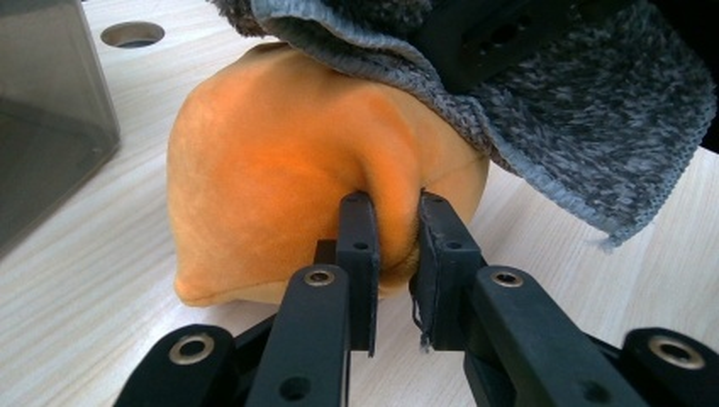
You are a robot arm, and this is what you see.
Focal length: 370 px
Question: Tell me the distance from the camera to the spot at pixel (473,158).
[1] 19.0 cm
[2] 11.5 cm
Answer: [2] 11.5 cm

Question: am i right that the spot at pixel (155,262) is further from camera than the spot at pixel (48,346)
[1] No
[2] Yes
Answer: [2] Yes

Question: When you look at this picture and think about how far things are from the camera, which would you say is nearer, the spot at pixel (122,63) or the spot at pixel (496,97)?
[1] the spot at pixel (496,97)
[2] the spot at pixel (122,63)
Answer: [1] the spot at pixel (496,97)

